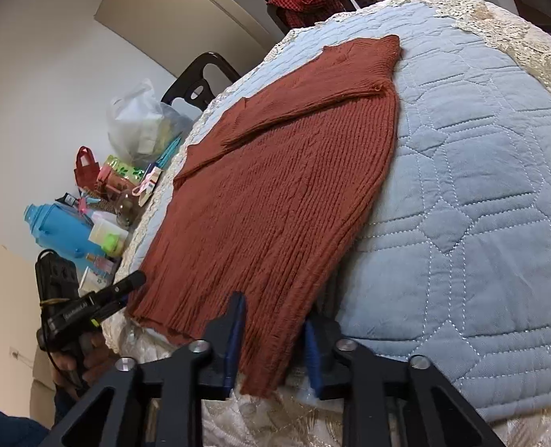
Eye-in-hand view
Q1. What depth does the camera see the spot at [230, 205] at (cm)? A rough figure will do. Format: JSON
A1. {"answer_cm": 22}

Q2. how far the spot at [453, 210] from the spot at [77, 305]
[cm] A rough figure will do. Format: JSON
A2. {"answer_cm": 31}

Q3. Is the spot at [156, 144] further back in the scene than the spot at [77, 305]? Format: JSON
A3. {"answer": true}

Q4. I'd like to know which is nearer the camera: the spot at [136, 315] or the spot at [453, 210]. Format: JSON
A4. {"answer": "spot at [453, 210]"}

Q5. the depth at the spot at [268, 289] (cm)? A rough figure will do. Format: JSON
A5. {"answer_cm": 13}

Q6. Find the distance between the spot at [340, 276] and the camera. [cm] A rough figure will do. Format: JSON
A6. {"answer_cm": 12}

Q7. What is the direct line distance between the spot at [156, 144] and the spot at [230, 205] (cm)? A rough figure will do. Format: JSON
A7. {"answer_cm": 88}

